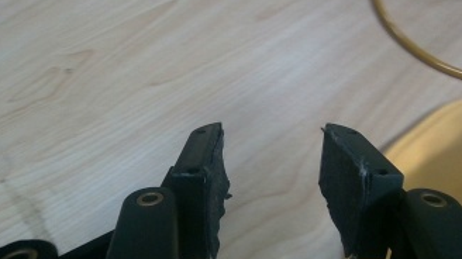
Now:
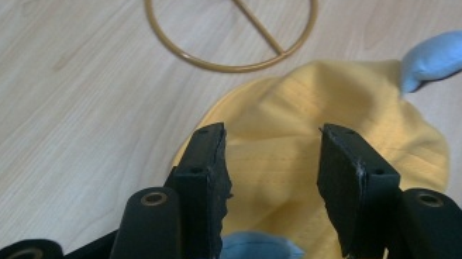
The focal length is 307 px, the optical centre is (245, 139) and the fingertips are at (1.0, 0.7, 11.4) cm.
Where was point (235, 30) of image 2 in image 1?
out of view
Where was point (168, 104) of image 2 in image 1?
[377, 92]
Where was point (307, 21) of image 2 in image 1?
out of view
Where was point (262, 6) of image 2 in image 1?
out of view
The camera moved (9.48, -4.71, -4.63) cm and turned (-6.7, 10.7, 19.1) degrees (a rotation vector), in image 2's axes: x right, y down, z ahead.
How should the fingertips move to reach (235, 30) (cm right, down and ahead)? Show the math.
Same point in image 1: out of view, so can't triangulate
Depth by eye ≈ 28.0 cm
Right of the camera = (x − centre x) × depth / focal length = (235 − 245) × 28.0 / 307 = -0.9 cm
Down from the camera = (y − centre y) × depth / focal length = (30 − 139) × 28.0 / 307 = -9.9 cm
From the fingertips = (right, down, depth) − fingertips = (-0.9, -9.9, 28.0) − (1.0, 0.7, 11.4) = (-1.9, -10.6, 16.6) cm
Would the fingertips close on that exact spot? no
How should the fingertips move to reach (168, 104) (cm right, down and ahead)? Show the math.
Same point in image 1: (377, 92)
Lens distortion: small
Without the rotation = (377, 92) rotated by (6.7, -10.7, -19.1) degrees = (290, 28)
Shift in x = 290 − 168 = 122 px
Pixels from centre = 290 − 245 = 45 px
Depth = (focal length × move right − pixels from centre × move ahead) / shift = (307 × 9.48 − 45 × (-4.63)) / 122 = (2910.36 − (-208.35)) / 122 = 3118.71 / 122 = 25.6 cm
Right of the camera = (x − centre x) × depth / focal length = (168 − 245) × 25.6 / 307 = -6.4 cm
Down from the camera = (y − centre y) × depth / focal length = (104 − 139) × 25.6 / 307 = -2.9 cm
From the fingertips = (right, down, depth) − fingertips = (-6.4, -2.9, 25.6) − (1.0, 0.7, 11.4) = (-7.4, -3.6, 14.2) cm
Would the fingertips close on that exact spot? no
